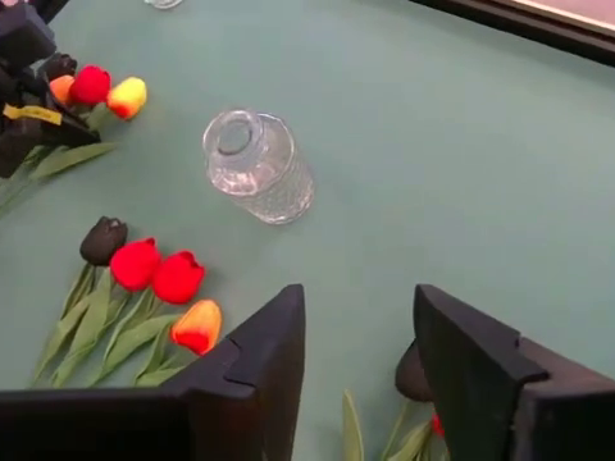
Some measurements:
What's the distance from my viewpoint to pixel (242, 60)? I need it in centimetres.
About 45.2 cm
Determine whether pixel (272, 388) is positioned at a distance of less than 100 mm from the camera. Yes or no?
Yes
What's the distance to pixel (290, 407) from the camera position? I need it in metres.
About 0.079 m
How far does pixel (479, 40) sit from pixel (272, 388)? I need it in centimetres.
About 40.1 cm
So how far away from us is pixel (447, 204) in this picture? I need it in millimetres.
About 327 mm
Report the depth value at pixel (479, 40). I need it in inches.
About 14.6 in
